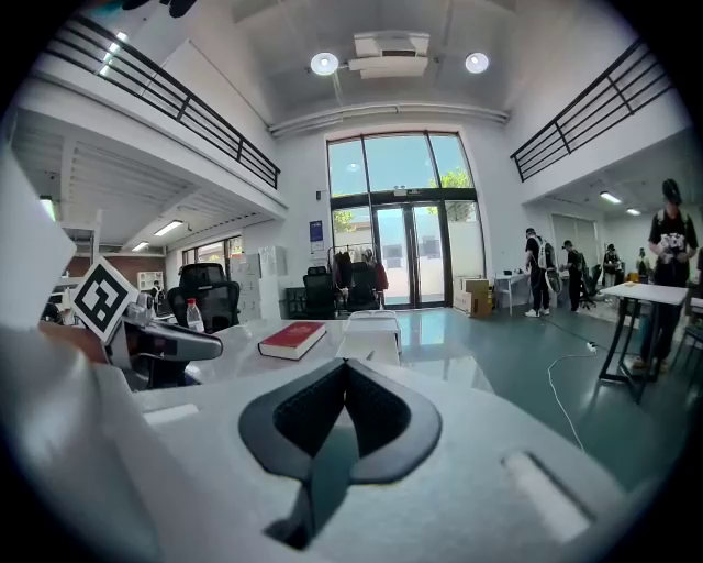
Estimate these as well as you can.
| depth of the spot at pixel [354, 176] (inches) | 139.8 |
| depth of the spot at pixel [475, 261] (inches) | 128.8 |
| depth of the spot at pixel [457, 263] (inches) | 131.2 |
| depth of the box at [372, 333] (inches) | 20.7 |
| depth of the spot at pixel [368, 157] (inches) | 137.3 |
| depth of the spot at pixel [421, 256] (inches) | 136.7 |
